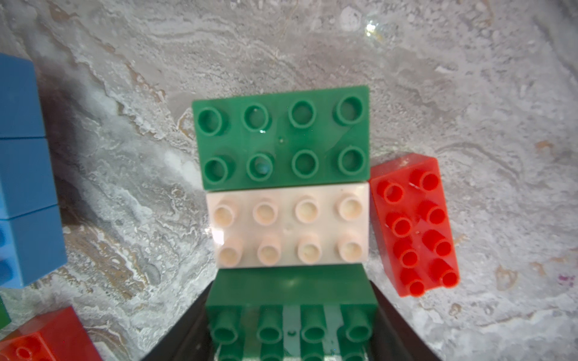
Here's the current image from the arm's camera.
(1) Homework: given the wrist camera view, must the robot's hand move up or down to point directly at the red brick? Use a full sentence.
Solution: Seen from the hand camera, aiming at the red brick calls for a shift up.
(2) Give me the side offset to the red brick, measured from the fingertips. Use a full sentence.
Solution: For the fingers to line up with the red brick, the hand should shift 2.4in right.
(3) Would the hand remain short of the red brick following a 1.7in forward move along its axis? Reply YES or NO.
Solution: NO
